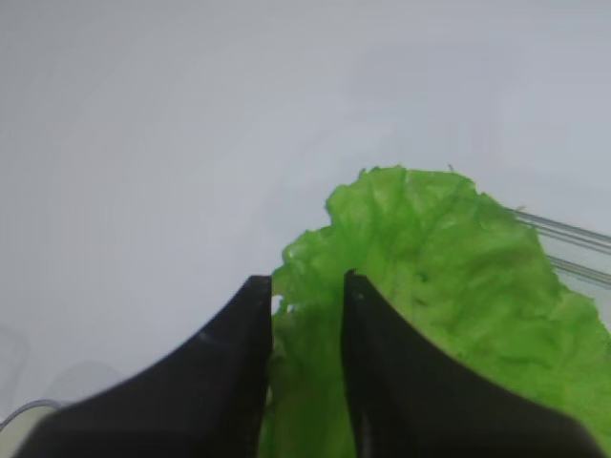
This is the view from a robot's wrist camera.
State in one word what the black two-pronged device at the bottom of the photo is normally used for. Gripping
Estimate the camera's range to the point at (589,113). Tell me briefly. Around 23.4 centimetres.
Which lies at the greater depth: the point at (443,246) or the point at (8,277)? Tell me briefly. Probably the point at (8,277).
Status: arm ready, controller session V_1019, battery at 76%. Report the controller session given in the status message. V_1019
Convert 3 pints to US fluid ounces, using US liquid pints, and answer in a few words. 48 US fluid ounces
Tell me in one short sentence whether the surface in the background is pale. Yes, the background surface is pale.
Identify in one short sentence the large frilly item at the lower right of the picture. It is a green leaf that looks like lettuce.
Does the camera see the point at (111,247) from a shorter distance than the lettuce leaf at (449,277)? No.
